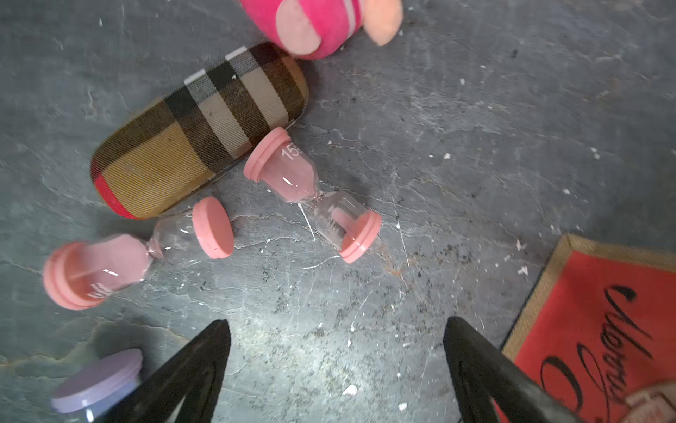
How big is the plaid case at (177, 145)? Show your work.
Real size ≈ 15.5 cm
Edges: (104, 199), (294, 60)
Size in pixels = √((294 - 104)² + (199 - 60)²) = 235 px
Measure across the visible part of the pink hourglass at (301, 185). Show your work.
Real size ≈ 10.3 cm
Edges: (257, 146), (369, 246)
Size in pixels = √((369 - 257)² + (246 - 146)²) = 150 px
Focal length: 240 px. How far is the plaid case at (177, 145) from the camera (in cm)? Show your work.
Depth = focal length × real size / size in pixels = 240 × 15.5 / 235 = 15.8 cm
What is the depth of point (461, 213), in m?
0.224
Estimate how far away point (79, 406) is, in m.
0.147
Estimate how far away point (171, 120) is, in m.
0.159
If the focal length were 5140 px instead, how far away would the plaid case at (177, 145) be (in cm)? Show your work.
Depth = focal length × real size / size in pixels = 5140 × 15.5 / 235 = 339.0 cm
